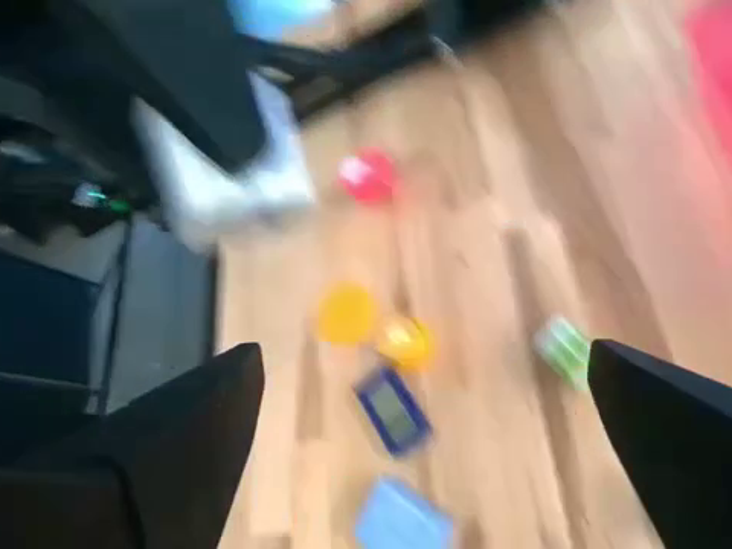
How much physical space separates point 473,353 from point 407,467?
9.9cm

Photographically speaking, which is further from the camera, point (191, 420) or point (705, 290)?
point (705, 290)

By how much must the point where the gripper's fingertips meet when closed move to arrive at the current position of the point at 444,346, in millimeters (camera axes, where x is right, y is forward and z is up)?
(47, 282, -39)

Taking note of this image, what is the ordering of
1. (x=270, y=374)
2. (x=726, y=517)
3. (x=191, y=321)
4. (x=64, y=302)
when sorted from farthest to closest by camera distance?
1. (x=64, y=302)
2. (x=191, y=321)
3. (x=270, y=374)
4. (x=726, y=517)

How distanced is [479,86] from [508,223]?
0.152 meters

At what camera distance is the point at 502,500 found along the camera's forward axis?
328 millimetres

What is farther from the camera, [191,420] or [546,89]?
[546,89]

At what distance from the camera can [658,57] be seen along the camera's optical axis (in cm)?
37.7

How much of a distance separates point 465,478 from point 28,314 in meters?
2.075

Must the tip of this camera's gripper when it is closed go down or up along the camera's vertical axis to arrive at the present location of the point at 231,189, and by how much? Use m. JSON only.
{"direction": "up", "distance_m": 0.037}

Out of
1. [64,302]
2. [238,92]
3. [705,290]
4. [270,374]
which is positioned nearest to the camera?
[238,92]

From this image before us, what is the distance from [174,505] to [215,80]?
78mm

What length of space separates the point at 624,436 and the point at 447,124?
0.416 m

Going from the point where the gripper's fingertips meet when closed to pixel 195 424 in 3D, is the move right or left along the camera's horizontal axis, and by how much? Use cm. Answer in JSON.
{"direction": "left", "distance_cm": 4.1}

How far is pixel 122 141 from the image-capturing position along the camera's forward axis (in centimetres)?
13.1

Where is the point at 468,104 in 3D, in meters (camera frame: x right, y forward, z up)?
(0.098, 0.462, 0.161)

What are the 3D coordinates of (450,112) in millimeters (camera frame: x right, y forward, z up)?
(82, 471, 156)

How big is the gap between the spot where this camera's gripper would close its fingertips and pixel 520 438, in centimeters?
26.3

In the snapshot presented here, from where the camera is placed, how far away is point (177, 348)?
191.5 centimetres

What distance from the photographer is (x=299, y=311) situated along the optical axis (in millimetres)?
486

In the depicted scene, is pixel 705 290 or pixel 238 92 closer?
pixel 238 92

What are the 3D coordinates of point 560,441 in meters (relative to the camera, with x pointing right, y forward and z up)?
(0.129, 0.321, -0.111)

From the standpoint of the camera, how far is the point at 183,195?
11.0cm

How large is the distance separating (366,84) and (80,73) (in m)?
0.439

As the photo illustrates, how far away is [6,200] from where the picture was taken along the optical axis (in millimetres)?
670

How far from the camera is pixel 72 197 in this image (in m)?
0.695

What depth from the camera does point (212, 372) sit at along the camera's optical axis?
0.088 metres
